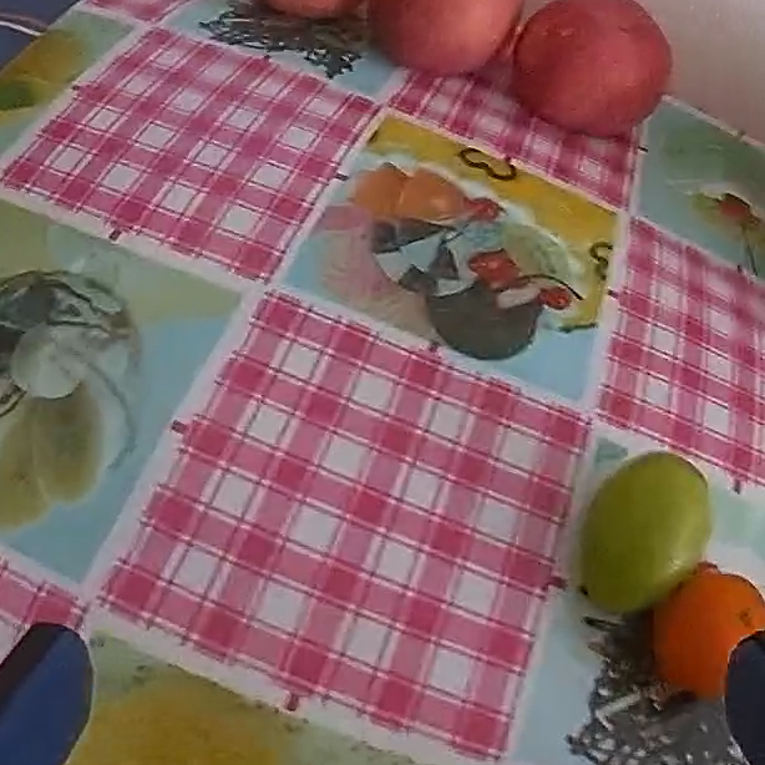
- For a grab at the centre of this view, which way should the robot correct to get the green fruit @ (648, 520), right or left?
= right
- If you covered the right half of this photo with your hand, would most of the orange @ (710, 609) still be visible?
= no
